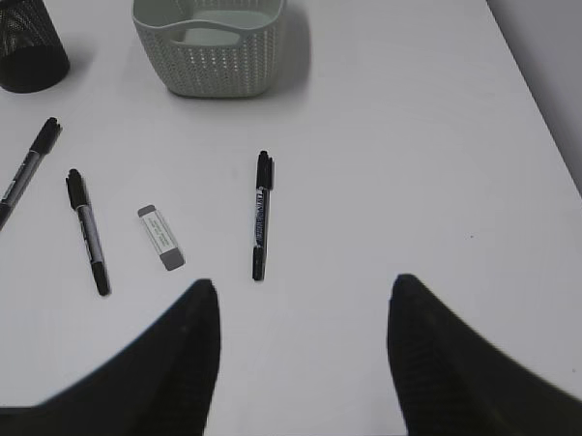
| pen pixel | [262, 214] |
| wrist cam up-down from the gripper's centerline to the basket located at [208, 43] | Up by 1.3 inches |
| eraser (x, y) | [161, 237] |
